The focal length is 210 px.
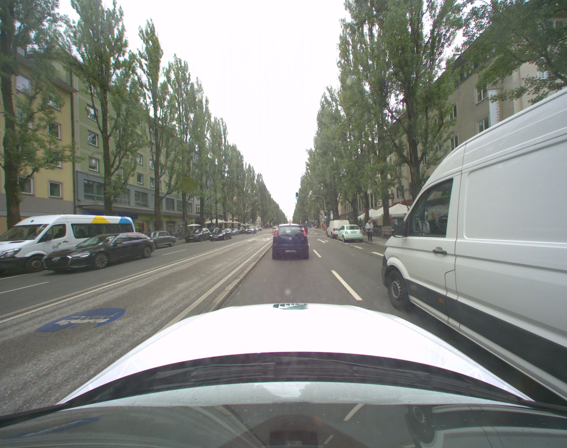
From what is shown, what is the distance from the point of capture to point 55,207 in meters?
20.1

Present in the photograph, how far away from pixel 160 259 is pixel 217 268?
5.71m

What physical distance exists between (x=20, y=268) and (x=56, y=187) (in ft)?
58.6

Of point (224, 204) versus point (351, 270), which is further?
point (224, 204)

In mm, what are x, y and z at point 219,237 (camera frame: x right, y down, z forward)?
(-8263, 1704, 25853)

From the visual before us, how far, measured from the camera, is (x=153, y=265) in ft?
30.3

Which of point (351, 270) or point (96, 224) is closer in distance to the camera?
point (351, 270)

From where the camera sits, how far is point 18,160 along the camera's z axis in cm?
1221

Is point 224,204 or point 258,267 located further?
point 224,204

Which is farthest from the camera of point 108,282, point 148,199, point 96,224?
point 148,199

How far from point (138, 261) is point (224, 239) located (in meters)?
16.0

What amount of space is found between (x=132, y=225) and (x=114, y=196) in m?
7.99

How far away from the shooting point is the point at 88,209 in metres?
23.1

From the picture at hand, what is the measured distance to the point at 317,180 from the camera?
171ft

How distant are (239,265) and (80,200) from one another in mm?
25289

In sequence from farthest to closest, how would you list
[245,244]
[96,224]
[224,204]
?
1. [224,204]
2. [245,244]
3. [96,224]

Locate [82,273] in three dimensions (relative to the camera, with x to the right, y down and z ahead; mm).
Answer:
(-8075, 1959, 8370)

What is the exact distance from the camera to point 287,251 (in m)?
9.07

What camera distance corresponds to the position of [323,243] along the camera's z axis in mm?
17146

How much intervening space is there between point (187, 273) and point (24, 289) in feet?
14.9

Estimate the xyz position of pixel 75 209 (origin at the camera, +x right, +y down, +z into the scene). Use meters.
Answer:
(-21.82, -1.30, 21.84)

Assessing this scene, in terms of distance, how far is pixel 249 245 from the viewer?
1567 cm

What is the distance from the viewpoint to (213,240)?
2633cm
